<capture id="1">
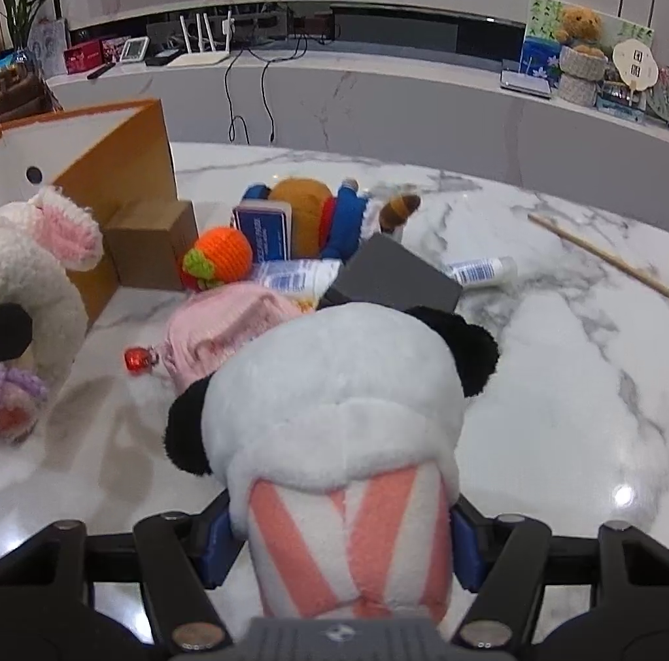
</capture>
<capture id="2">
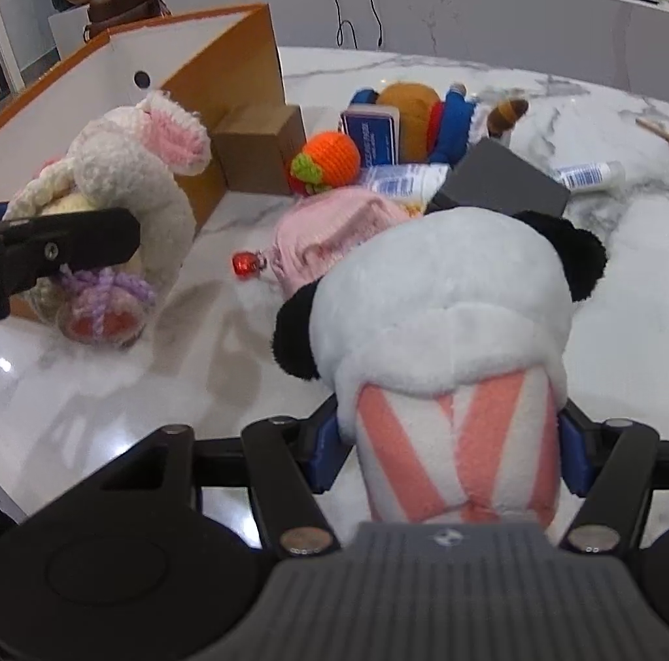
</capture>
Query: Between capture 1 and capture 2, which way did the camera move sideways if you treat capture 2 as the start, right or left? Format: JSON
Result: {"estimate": "right"}
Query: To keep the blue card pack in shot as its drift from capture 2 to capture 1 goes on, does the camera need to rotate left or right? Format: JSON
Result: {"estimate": "left"}
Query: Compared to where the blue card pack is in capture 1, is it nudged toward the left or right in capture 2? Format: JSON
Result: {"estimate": "right"}
